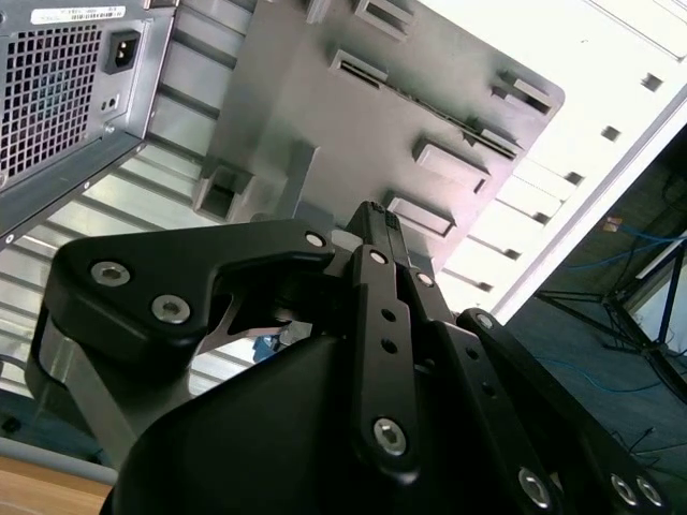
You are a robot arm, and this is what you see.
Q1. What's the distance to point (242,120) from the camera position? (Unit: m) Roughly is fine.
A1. About 0.31 meters from the camera.

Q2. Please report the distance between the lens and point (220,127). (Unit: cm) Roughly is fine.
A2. It's 32 centimeters away.

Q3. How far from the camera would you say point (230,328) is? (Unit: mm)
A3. Roughly 106 millimeters from the viewpoint.

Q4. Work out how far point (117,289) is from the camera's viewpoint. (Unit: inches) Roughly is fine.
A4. 3 inches, roughly.

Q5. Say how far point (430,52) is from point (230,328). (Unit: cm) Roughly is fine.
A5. My estimate is 25 centimeters.

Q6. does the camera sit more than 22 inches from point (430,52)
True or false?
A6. false

